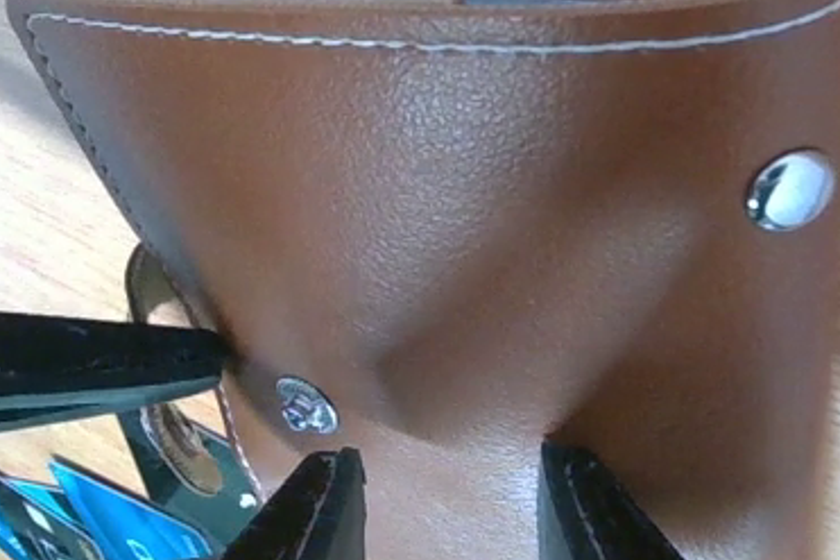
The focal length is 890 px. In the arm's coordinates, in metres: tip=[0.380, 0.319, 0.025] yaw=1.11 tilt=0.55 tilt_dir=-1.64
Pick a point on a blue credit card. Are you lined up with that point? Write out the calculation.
Blue credit card: pixel (139, 538)
Where the gripper would land: (469, 468)
Gap right in the image ≈ -0.100 m
Gap up in the image ≈ -0.119 m
Image right, in the arm's axes = (cos(yaw), sin(yaw)) = (cos(1.11), sin(1.11)) = (0.445, 0.896)
Image up, in the arm's axes = (-sin(yaw), cos(yaw)) = (-0.896, 0.445)
Move = gap right × image right + gap up × image up = -0.100 × (0.445, 0.896) + (-0.119) × (-0.896, 0.445) = (0.062, -0.143) m
Goal = tip + move = (0.380, 0.319) + (0.062, -0.143) = (0.442, 0.176) m
Distance to move = √(0.062² + (-0.143)²) = 0.156 m
Lined up (within 0.02 m)? 0.156 ≥ 0.02, so no
